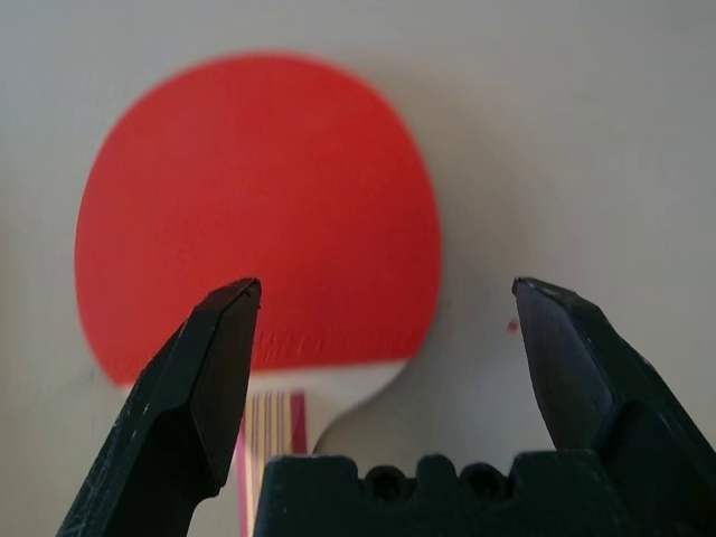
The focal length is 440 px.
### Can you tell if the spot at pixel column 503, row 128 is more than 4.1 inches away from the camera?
yes

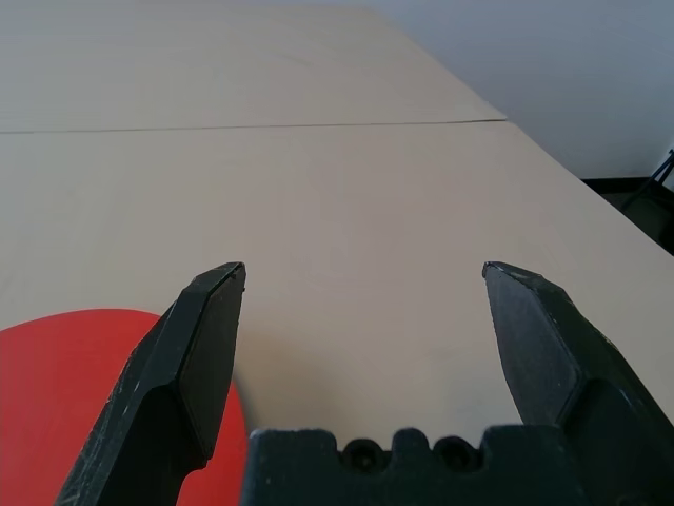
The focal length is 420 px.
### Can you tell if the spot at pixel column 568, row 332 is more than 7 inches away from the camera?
no

